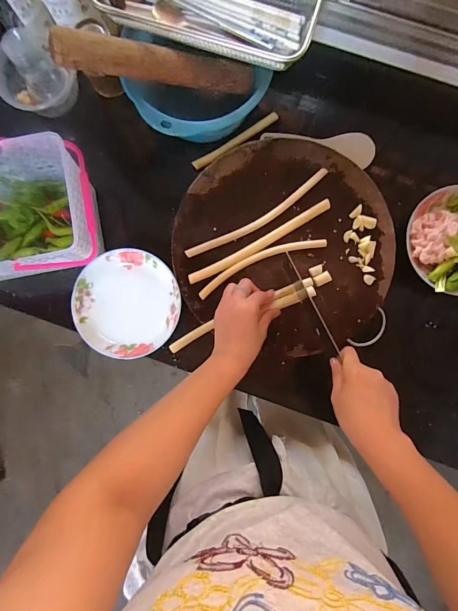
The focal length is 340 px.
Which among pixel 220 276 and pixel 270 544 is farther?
pixel 220 276

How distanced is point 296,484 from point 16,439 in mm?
1412

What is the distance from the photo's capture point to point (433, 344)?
56.7cm

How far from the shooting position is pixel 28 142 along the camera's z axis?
47.7 centimetres

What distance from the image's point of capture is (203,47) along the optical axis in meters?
0.47

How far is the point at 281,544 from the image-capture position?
299mm

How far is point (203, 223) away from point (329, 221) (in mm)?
200

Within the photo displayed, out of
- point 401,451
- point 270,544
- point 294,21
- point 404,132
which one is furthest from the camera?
point 404,132

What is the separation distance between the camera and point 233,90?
0.56m

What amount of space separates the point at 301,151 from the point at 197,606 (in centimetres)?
56.7

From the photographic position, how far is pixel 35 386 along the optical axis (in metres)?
1.40

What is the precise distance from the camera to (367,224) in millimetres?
537

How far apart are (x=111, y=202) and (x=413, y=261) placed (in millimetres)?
569

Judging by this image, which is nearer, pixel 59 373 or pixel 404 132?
pixel 404 132

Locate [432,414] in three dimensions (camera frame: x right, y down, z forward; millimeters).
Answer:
(337, 181, 565)

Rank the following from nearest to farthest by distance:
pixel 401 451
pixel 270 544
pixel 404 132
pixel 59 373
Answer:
pixel 270 544 → pixel 401 451 → pixel 404 132 → pixel 59 373

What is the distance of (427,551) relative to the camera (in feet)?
1.09

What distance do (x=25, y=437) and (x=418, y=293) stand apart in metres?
1.53

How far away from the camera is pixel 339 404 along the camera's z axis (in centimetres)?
41.1

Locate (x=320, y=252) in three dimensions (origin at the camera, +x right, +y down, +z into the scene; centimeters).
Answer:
(14.6, -8.4, 54.4)

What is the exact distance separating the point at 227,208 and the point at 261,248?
8.6 centimetres

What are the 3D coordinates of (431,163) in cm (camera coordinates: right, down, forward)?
(37.6, -26.5, 63.3)

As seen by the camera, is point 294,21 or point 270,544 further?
point 294,21
